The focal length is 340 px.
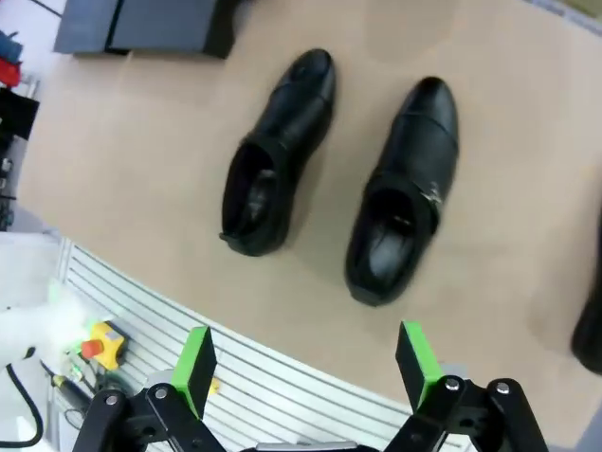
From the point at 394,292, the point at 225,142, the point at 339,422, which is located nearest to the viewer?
the point at 394,292

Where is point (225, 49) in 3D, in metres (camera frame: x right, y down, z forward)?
(-0.114, -0.265, 0.463)

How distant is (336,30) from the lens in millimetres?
431

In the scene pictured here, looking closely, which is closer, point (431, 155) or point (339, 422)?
point (431, 155)

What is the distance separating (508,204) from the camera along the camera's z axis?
36.2 centimetres

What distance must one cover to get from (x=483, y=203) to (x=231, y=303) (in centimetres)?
34.7

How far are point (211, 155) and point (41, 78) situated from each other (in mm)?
2821

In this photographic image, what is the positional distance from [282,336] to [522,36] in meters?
0.534

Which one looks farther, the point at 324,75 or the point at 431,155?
the point at 324,75

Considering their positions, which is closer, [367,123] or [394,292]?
[394,292]

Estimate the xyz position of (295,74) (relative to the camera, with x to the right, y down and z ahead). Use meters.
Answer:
(-0.007, -0.190, 0.402)

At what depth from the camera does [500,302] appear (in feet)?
1.177

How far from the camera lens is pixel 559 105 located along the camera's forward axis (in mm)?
344

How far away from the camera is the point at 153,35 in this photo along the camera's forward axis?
17.37 inches

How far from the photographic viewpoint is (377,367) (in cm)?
39.4

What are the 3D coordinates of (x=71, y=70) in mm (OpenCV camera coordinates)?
(-510, -348, 589)

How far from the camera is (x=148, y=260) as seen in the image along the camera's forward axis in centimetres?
49.3

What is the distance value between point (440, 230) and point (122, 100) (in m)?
0.554

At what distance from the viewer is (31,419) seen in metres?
0.650

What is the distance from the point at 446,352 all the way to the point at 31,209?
82.9 cm

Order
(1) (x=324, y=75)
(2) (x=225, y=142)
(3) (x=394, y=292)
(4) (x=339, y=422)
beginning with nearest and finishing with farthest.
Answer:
(3) (x=394, y=292) < (1) (x=324, y=75) < (2) (x=225, y=142) < (4) (x=339, y=422)

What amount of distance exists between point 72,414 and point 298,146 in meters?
0.939

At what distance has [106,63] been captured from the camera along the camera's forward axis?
0.554 meters
